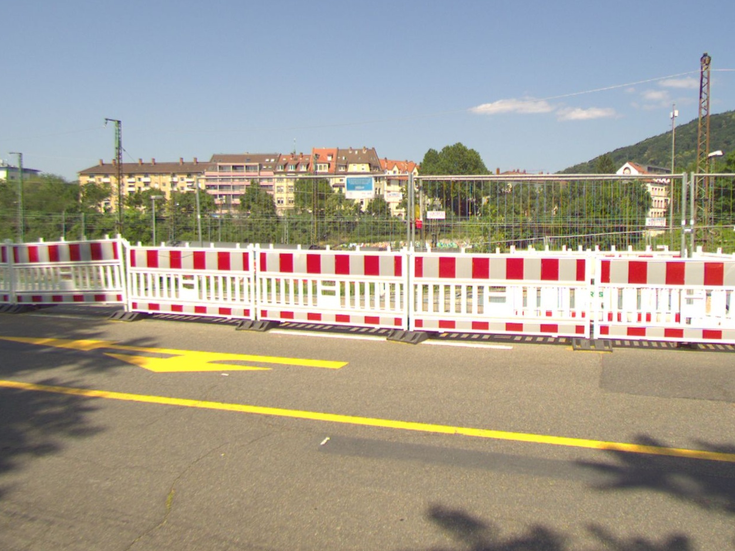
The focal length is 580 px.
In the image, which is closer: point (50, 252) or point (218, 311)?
point (218, 311)

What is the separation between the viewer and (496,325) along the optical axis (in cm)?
686

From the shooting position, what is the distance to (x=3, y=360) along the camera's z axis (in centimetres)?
648

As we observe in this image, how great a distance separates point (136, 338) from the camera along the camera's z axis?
24.6 feet

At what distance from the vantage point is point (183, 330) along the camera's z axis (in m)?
7.91

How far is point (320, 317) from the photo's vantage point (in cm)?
760

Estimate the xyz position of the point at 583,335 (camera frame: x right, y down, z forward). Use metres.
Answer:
(2.63, 0.70, 7.00)

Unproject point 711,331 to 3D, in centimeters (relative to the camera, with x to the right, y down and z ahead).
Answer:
(380, 60, 626)

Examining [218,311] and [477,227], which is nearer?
[218,311]

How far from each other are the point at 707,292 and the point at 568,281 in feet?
5.48

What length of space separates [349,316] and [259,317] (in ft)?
5.01

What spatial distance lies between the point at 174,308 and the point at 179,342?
4.71ft

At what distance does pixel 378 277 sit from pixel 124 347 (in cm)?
313

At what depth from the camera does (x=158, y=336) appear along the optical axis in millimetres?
7536

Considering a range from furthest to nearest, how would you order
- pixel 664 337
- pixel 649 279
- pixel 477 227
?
pixel 477 227, pixel 664 337, pixel 649 279

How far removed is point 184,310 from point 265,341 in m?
1.81

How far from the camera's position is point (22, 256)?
9304 mm

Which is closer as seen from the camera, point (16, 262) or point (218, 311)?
point (218, 311)

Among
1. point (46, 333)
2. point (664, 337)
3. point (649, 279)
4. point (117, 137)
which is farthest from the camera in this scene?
point (117, 137)

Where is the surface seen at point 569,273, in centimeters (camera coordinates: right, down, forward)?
(233, -2, 659)

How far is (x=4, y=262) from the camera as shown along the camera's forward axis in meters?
9.45

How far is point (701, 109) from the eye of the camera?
29.5 metres

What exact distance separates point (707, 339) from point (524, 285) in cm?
221
